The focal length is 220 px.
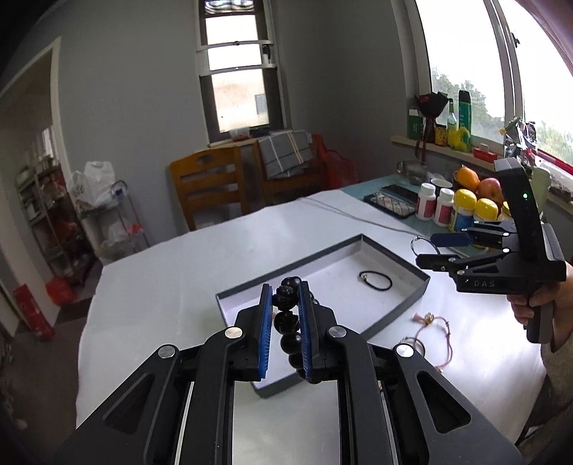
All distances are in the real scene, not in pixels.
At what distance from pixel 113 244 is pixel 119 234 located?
6.0 cm

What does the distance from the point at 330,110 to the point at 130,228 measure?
1.394m

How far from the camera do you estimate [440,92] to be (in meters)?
0.649

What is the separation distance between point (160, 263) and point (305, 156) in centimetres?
99.3

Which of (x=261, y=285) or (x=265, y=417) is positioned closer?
(x=265, y=417)

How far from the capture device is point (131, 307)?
0.349m

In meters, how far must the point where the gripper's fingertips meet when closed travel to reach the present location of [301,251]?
0.330

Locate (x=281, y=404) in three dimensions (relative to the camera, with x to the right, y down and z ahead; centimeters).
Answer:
(-0.6, 19.5, 20.2)

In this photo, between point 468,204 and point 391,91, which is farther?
point 391,91

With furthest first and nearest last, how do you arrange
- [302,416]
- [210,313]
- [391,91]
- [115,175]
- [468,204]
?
1. [115,175]
2. [391,91]
3. [468,204]
4. [210,313]
5. [302,416]

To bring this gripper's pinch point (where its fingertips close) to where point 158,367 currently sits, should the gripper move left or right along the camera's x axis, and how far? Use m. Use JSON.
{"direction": "left", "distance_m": 0.041}

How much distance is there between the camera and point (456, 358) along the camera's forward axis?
0.643ft

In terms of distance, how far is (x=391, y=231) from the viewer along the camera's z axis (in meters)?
0.478

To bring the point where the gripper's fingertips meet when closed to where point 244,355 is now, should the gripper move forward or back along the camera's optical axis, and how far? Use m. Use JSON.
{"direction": "back", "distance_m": 0.062}

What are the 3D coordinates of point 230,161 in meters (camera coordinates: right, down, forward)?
(-0.309, -0.410, 1.138)

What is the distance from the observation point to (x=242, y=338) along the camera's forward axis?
0.073 metres

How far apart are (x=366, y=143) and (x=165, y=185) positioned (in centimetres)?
119.3

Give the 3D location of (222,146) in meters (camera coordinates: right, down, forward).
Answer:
(-0.367, -0.514, 1.148)

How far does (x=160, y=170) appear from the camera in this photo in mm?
1060

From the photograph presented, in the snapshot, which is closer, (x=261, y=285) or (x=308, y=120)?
(x=261, y=285)

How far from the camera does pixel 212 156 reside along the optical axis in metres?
1.118

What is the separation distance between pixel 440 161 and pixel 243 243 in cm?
90.3

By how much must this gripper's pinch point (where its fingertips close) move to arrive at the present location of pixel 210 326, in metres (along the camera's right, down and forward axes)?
(-0.119, 0.106, 0.181)

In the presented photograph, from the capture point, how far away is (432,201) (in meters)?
0.468

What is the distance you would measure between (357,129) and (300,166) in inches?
16.44

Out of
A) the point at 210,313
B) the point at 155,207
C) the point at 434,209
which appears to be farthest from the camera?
the point at 155,207

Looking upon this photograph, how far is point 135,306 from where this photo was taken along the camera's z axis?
0.352m
